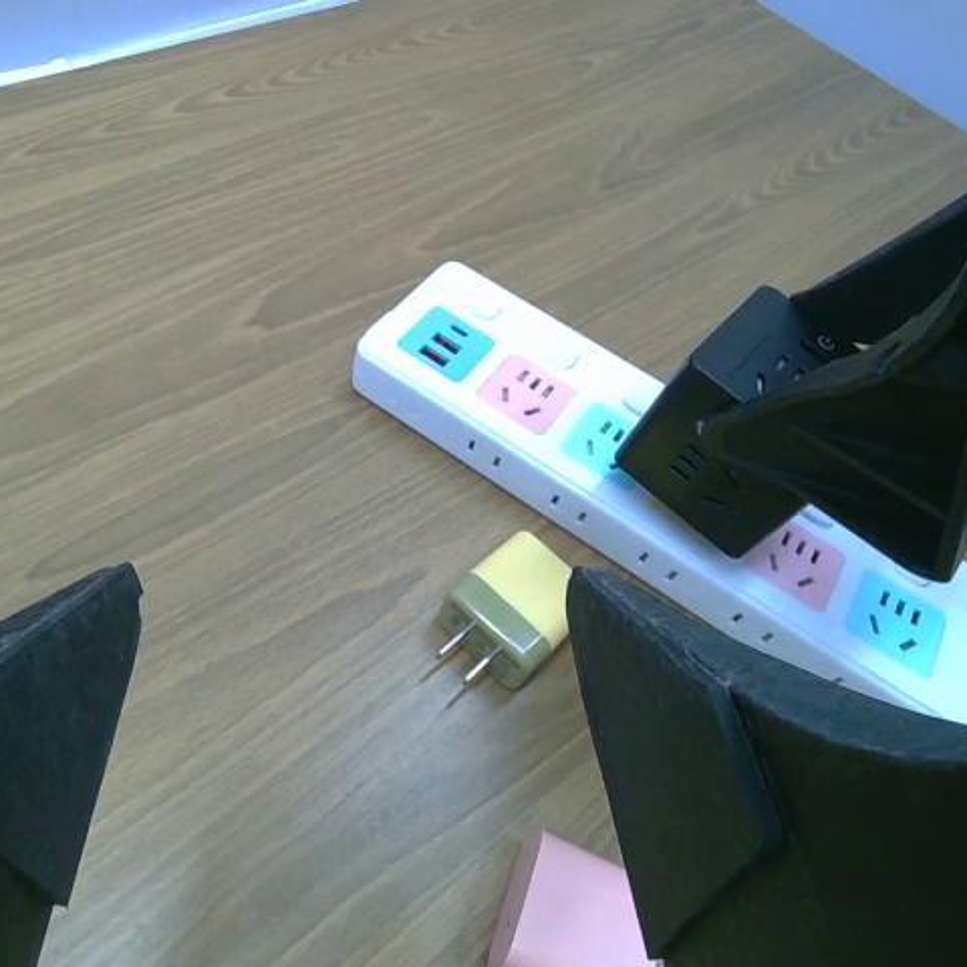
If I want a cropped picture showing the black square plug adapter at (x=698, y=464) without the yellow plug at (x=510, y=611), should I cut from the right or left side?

left

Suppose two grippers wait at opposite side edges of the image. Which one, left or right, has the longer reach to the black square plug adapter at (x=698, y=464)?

left

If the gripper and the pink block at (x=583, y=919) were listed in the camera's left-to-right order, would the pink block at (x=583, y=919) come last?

yes

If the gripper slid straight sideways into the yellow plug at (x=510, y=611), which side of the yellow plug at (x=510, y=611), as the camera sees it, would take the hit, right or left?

left

